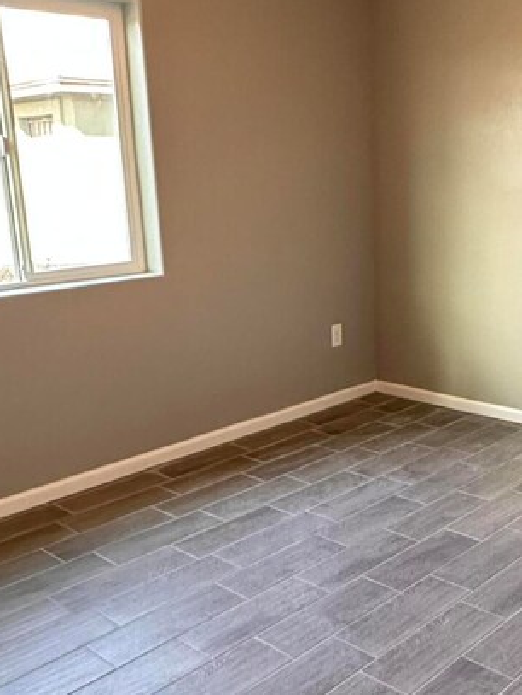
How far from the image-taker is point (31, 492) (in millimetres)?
3357

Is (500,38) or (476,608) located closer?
(476,608)

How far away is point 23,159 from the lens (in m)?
3.29

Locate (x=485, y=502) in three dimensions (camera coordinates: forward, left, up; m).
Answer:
(3.10, -0.92, -0.64)

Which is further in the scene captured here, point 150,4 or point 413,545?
point 150,4

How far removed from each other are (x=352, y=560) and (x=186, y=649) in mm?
705

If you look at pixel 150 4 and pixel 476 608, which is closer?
pixel 476 608

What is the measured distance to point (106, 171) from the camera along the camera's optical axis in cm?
358

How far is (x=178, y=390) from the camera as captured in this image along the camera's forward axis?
12.5 feet

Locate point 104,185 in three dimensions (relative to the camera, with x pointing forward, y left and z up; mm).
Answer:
(3588, 664, 698)

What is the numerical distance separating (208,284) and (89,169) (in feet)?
2.40

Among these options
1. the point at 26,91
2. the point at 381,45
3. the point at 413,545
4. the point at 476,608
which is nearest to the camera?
the point at 476,608

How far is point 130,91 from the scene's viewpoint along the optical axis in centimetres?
358

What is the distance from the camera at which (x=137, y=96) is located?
3555 millimetres

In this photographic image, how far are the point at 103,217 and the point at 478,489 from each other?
2.02m

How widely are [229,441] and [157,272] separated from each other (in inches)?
37.0

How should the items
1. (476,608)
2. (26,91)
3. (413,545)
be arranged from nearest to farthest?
(476,608) < (413,545) < (26,91)

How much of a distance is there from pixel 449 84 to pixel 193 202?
1.50 meters

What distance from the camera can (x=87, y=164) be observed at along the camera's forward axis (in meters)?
3.52

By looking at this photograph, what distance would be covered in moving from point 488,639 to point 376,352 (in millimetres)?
2704

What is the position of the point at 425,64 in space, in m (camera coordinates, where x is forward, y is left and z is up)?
(4.17, -0.88, 1.49)

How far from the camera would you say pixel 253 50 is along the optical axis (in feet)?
12.7

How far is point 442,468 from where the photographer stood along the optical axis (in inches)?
137
